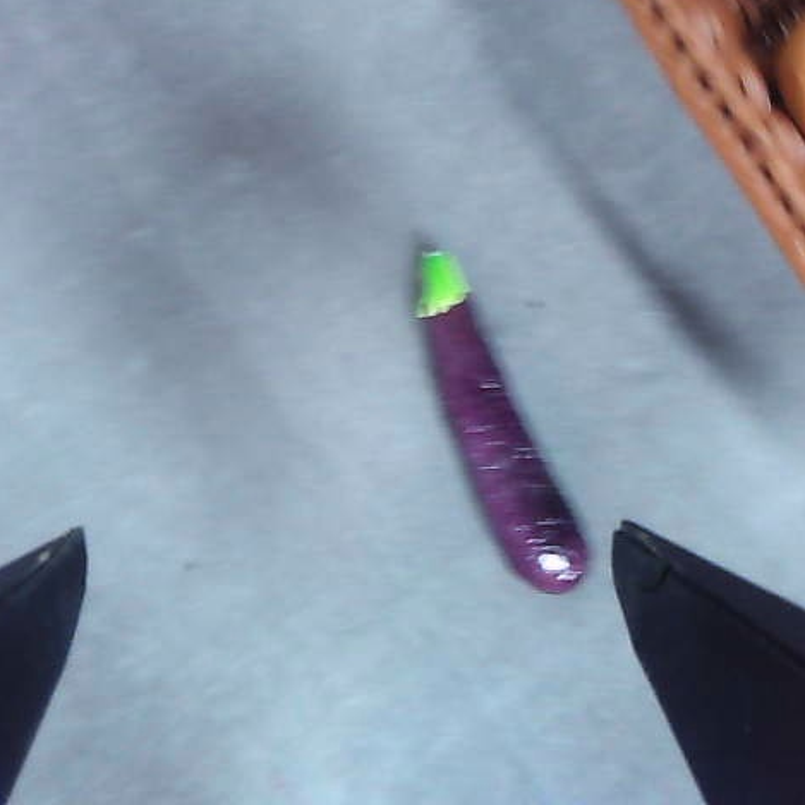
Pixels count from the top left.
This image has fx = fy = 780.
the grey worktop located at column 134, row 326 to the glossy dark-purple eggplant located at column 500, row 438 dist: 0.197 meters
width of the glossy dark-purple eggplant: 0.032 meters
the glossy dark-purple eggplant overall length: 0.178 meters
